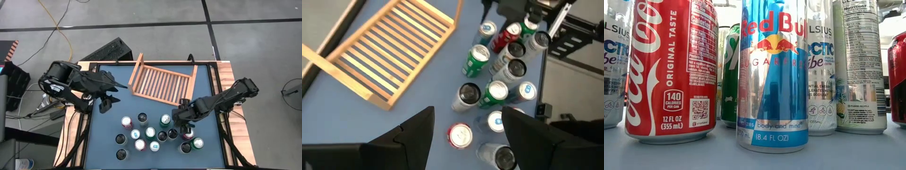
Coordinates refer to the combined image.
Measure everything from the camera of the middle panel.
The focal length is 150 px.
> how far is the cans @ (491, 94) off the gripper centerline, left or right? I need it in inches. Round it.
right: 3
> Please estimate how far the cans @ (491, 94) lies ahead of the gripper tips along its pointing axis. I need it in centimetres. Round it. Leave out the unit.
28
